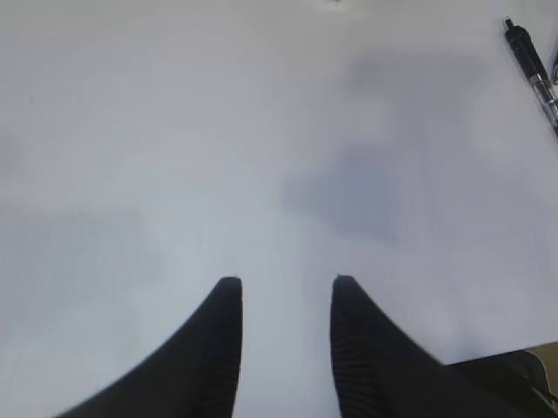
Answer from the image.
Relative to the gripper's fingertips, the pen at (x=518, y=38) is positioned 7 in to the right, 3 in up and 10 in forward.
